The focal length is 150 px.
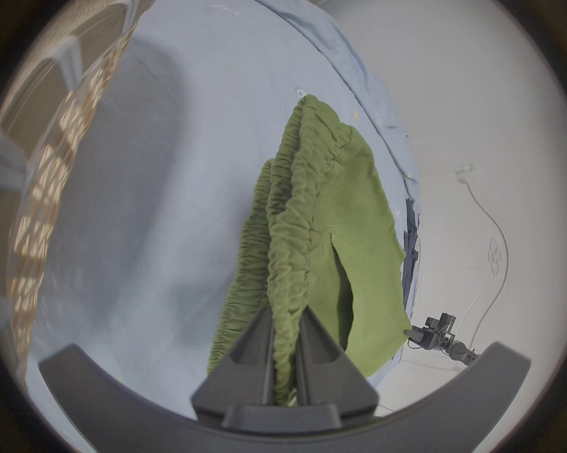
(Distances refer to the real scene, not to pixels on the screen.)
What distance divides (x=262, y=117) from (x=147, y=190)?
11.2 centimetres

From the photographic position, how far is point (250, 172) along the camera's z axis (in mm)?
111

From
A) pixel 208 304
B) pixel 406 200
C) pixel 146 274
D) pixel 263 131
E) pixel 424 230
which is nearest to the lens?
pixel 146 274

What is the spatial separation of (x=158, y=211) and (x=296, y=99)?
0.626 feet

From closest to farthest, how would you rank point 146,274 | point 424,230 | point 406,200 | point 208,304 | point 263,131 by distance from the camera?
point 146,274 < point 208,304 < point 263,131 < point 406,200 < point 424,230

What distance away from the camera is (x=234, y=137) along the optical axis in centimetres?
10.4

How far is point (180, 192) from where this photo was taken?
0.080 meters

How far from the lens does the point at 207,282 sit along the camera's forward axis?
0.283 feet

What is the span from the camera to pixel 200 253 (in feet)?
0.281

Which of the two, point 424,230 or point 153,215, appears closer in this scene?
point 153,215

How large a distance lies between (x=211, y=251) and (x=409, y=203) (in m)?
0.833

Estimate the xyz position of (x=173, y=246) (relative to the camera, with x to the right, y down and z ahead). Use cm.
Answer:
(-6.3, 1.1, 7.6)

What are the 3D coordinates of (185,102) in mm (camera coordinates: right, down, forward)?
(-70, -89, 79)

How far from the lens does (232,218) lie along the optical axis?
101mm

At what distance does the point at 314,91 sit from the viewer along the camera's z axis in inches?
7.23

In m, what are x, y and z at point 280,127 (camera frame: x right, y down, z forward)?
(-0.002, -0.098, 0.135)

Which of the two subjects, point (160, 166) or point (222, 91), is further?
point (222, 91)

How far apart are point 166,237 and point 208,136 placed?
0.072 m

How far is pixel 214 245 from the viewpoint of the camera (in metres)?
0.091

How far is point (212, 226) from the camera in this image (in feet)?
0.300

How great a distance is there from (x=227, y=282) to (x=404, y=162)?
76.7cm

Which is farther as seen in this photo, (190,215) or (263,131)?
(263,131)

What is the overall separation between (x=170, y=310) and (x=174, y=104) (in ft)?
0.442
